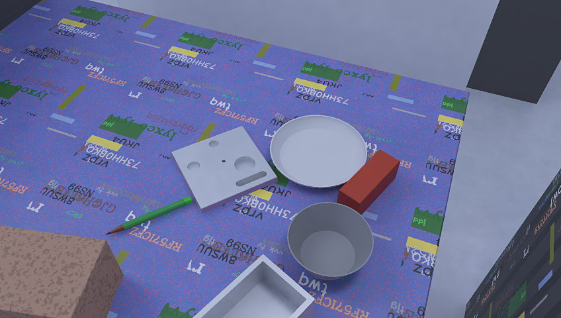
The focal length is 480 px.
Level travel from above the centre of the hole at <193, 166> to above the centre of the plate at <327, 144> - 18 centimeters
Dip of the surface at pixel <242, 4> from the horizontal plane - 90 degrees
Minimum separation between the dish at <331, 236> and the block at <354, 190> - 2 centimeters
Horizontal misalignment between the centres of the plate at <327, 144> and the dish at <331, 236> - 17 centimeters
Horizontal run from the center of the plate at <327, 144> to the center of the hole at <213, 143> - 16 centimeters
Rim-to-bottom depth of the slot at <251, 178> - 1 centimeter
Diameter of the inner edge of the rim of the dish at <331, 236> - 10 centimeters
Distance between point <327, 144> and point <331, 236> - 16 centimeters
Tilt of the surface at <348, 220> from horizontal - 68 degrees
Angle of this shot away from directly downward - 41 degrees
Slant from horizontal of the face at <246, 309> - 0 degrees
